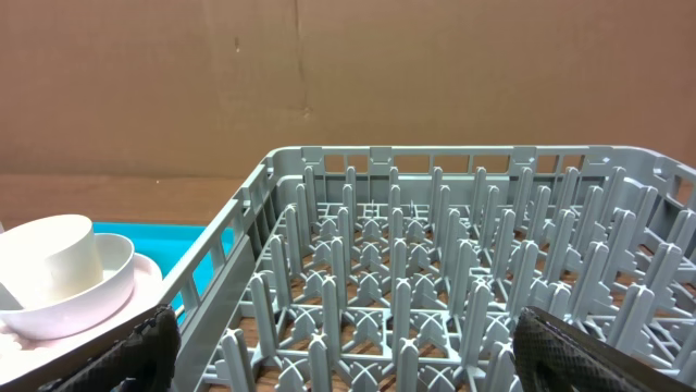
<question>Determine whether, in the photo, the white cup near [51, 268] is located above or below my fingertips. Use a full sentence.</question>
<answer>In the photo, the white cup near [51, 268] is above the fingertips.</answer>
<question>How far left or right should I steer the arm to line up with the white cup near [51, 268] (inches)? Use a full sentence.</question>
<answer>The lateral move that lines the hand up with the white cup near [51, 268] is 9.6 inches to the left.</answer>
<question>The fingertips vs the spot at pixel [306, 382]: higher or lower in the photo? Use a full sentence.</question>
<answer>The fingertips are higher in the photo.</answer>
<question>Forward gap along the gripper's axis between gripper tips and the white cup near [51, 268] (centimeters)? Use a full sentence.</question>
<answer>The forward offset of the white cup near [51, 268] from the gripper's fingertips along the tool axis is 16.5 centimeters.</answer>
